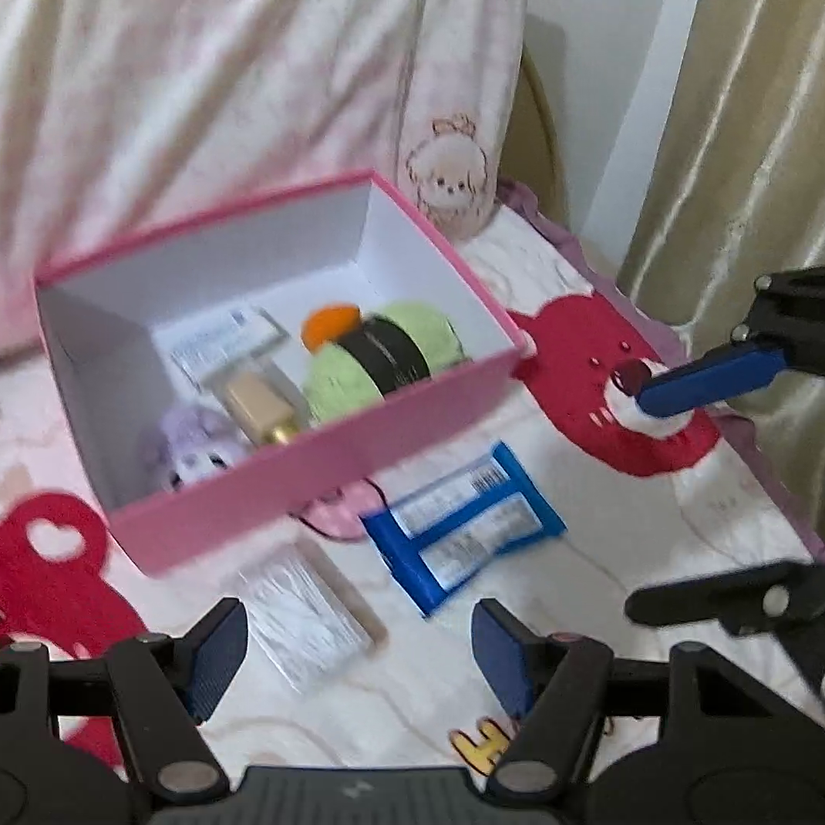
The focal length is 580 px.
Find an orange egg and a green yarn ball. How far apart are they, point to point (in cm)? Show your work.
Orange egg: pixel (332, 321), depth ≈ 43.0 cm
Green yarn ball: pixel (341, 388), depth ≈ 38.7 cm
Gap in the image plane ≈ 5.9 cm
Depth gap = 43.0 - 38.7 = 4.3 cm
Straight-line distance = √(gap in the image plane² + depth gap²) = √(5.9² + 4.3²) = 7.3 cm
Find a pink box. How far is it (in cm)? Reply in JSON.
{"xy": [285, 255], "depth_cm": 46.4}
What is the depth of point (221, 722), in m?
0.33
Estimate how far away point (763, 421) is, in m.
0.71
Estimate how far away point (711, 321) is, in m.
0.74
